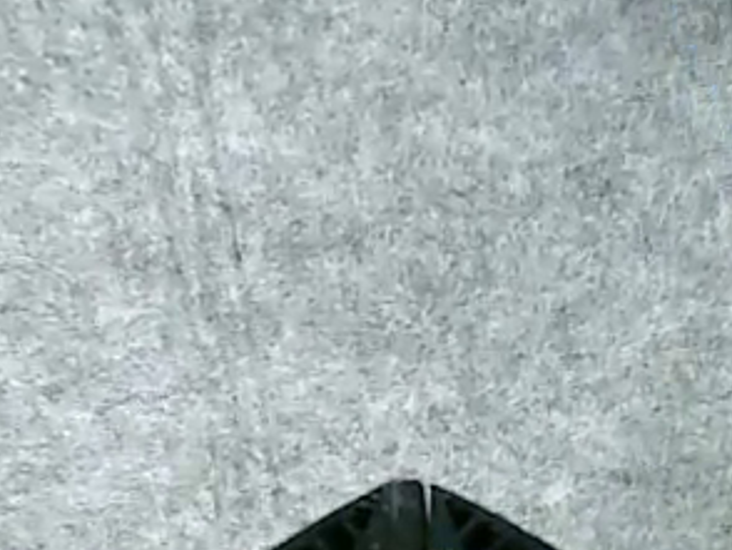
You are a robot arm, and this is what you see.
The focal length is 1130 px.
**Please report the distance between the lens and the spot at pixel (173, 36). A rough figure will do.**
Roughly 0.21 meters.

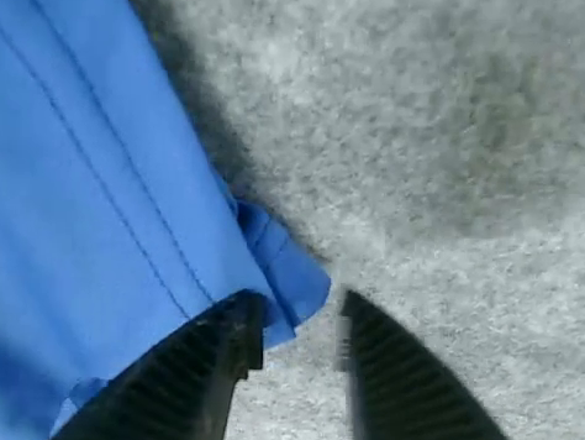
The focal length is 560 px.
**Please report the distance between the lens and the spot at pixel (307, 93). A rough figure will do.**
Roughly 0.11 meters.

